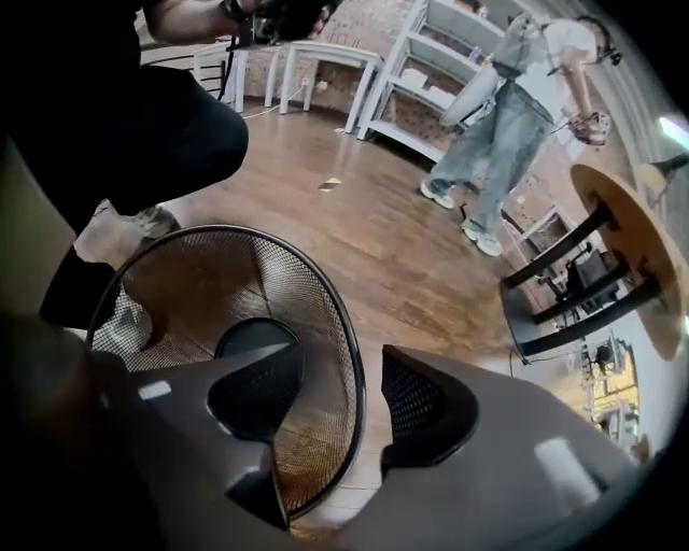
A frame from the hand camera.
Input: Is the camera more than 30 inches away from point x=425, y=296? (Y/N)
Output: N.
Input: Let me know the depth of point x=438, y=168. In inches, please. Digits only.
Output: 31.0
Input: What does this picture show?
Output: A gripper's two fingers reach toward a black mesh basket in a room with a wooden floor, white shelves, a round table and two people nearby.
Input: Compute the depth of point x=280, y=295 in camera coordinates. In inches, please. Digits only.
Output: 14.2
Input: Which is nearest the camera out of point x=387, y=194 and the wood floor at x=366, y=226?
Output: wood floor at x=366, y=226
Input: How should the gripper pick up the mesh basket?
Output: Pinch its rim gently between the two fingers so the thin mesh doesn't bend.
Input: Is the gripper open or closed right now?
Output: It is open.
